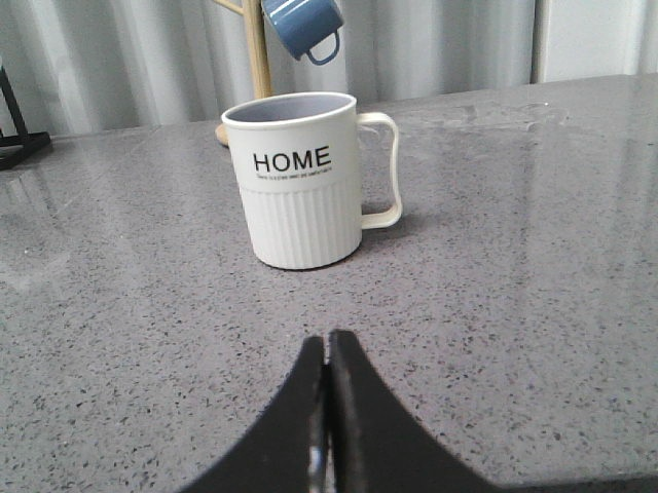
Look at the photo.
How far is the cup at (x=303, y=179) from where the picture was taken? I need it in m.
0.283
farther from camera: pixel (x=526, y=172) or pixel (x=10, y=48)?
pixel (x=10, y=48)
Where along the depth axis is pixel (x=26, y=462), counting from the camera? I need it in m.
0.200
